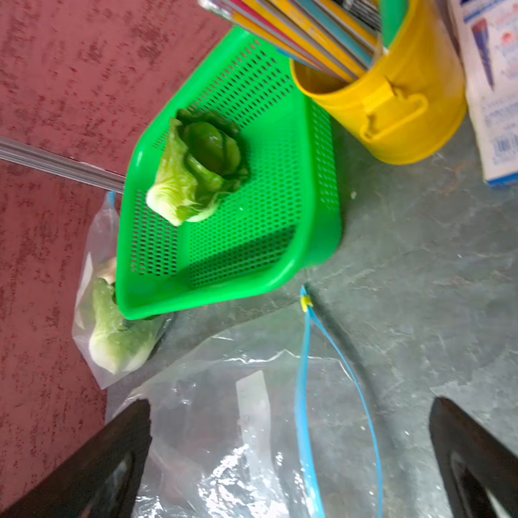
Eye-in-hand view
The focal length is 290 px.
Input: Which direction, right or left, do you sweep the bright green chinese cabbage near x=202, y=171 to get it closer to the gripper, as the camera sees it?
Output: Right
Input: From the camera's view, if the gripper moved a little leftward, would the space between it and the bright green chinese cabbage get larger or smaller?
Output: Smaller
